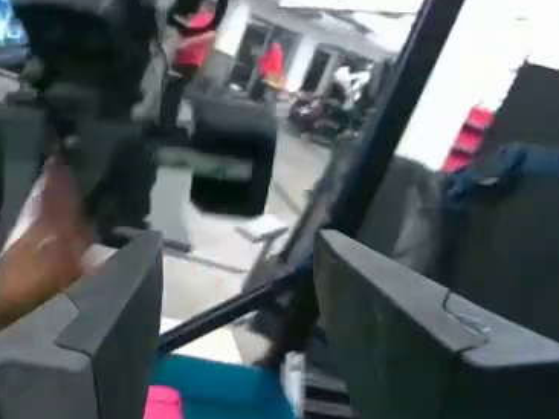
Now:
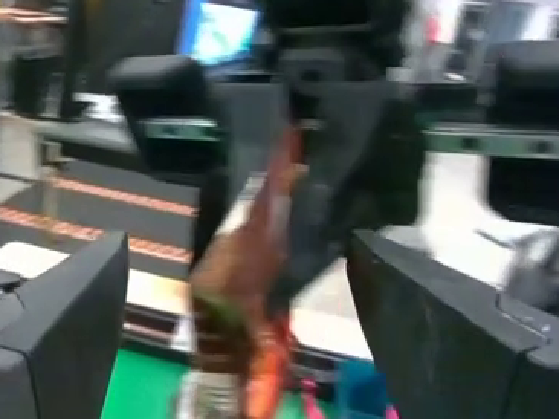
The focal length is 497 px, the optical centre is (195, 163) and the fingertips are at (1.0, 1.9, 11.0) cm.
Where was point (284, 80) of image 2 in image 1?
[49, 107]
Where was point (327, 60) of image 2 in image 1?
[84, 96]
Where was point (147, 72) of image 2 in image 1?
out of view
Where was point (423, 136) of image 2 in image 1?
[155, 154]
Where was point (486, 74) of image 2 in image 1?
[192, 120]
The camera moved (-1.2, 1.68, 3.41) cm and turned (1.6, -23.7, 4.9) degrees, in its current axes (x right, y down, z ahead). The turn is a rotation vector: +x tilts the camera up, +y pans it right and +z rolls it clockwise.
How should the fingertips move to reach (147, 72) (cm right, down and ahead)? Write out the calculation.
Match in image 1: out of view, so can't triangulate
Depth ≈ 20.6 cm
Right of the camera = (x − centre x) × depth / focal length = (147 − 195) × 20.6 / 497 = -2.0 cm
Down from the camera = (y − centre y) × depth / focal length = (72 − 163) × 20.6 / 497 = -3.8 cm
From the fingertips = (right, down, depth) − fingertips = (-2.0, -3.8, 20.6) − (1.0, 1.9, 11.0) = (-3.0, -5.7, 9.6) cm
Is that point where the fingertips would close? no
